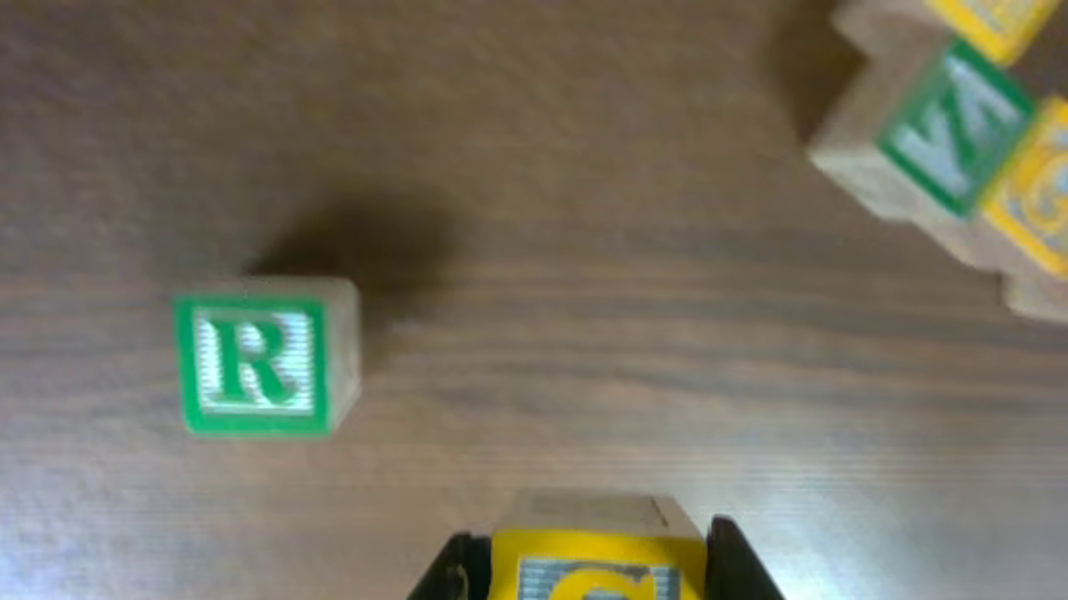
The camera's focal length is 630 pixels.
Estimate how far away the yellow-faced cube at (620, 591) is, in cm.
8.3
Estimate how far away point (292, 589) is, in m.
0.174
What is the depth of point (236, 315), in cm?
12.6
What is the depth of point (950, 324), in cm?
18.2
